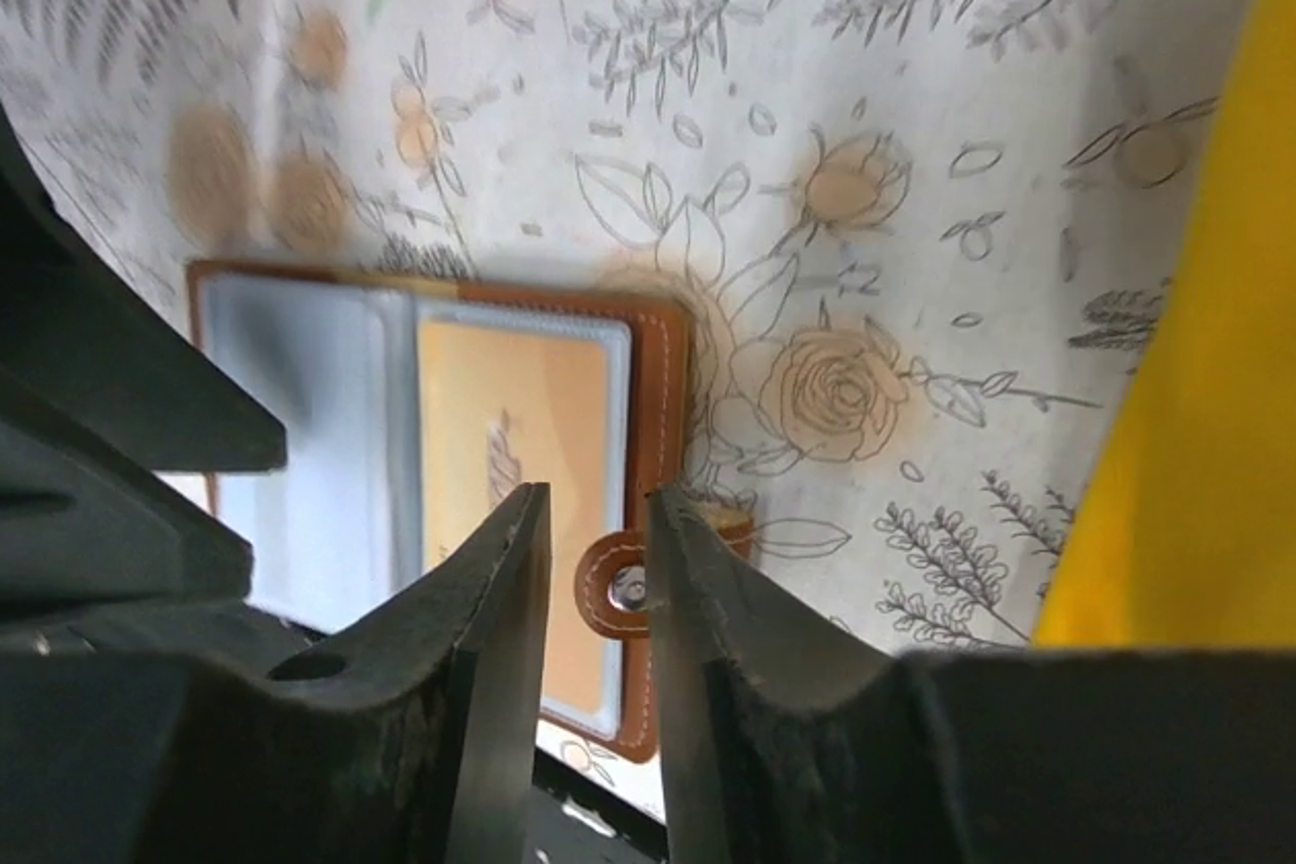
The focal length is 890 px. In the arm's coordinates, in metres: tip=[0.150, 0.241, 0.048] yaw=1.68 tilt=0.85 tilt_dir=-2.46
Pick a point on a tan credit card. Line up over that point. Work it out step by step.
Tan credit card: pixel (516, 384)
Where the gripper would land: (710, 445)
Gap right in the picture ~ -0.042 m
Gap up in the picture ~ 0.011 m
Picture right, in the arm's axes = (cos(yaw), sin(yaw)) = (cos(1.68), sin(1.68)) = (-0.109, 0.994)
Picture up, in the arm's axes = (-sin(yaw), cos(yaw)) = (-0.994, -0.109)
Move = gap right * picture right + gap up * picture up = -0.042 * (-0.109, 0.994) + 0.011 * (-0.994, -0.109) = (-0.006, -0.043) m
New position = tip + move = (0.150, 0.241) + (-0.006, -0.043) = (0.144, 0.198) m
Distance to move = sqrt((-0.006)**2 + (-0.043)**2) = 0.043 m
Lined up already (within 0.02 m)? 0.043 >= 0.02, so no
